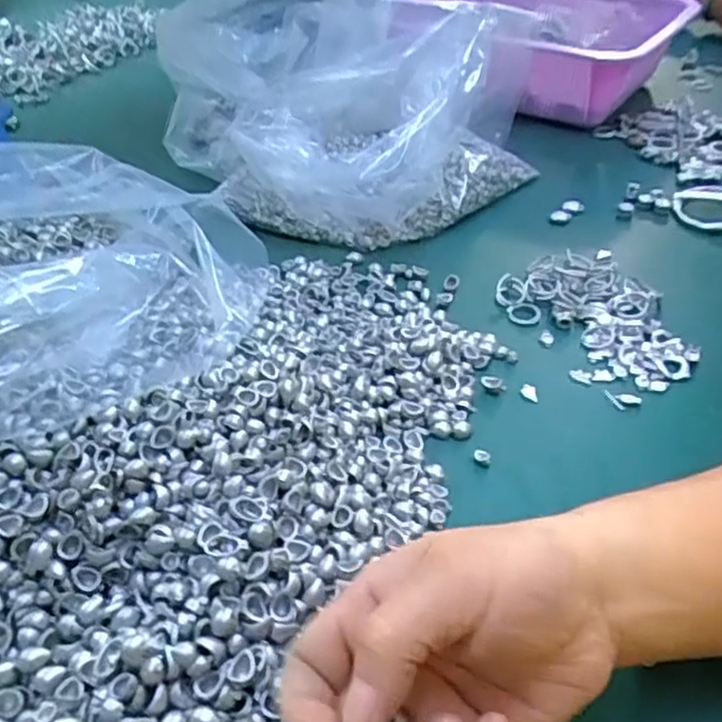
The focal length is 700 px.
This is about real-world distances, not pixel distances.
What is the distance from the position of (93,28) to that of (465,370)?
2.505 feet

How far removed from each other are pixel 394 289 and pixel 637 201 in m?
0.215

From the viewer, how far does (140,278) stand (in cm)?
41.4

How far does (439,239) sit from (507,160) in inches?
4.05

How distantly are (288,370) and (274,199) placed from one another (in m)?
0.200

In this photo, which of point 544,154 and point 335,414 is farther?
point 544,154

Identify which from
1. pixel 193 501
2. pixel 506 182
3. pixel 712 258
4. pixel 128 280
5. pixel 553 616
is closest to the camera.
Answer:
pixel 553 616

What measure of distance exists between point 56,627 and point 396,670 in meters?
0.155

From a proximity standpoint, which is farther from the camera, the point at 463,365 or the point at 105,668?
the point at 463,365

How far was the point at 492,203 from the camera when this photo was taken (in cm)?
57.0

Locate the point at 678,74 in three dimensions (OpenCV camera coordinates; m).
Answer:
(0.324, -0.292, 0.715)

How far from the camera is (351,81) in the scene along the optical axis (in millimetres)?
577

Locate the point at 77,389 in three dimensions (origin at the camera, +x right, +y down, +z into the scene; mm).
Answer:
(-148, 15, 361)

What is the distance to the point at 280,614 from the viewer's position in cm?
28.5

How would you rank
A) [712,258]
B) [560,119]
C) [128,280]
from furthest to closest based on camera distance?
[560,119]
[712,258]
[128,280]

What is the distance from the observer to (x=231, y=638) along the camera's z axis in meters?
0.275

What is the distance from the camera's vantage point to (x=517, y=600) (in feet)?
0.720

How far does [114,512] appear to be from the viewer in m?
0.322

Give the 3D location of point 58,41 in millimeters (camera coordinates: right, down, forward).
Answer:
(-385, -406, 862)

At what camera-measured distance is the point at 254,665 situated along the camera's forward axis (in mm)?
267

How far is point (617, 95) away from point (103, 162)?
1.464 ft

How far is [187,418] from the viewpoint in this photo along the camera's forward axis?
355 millimetres

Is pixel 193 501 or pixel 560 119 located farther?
pixel 560 119
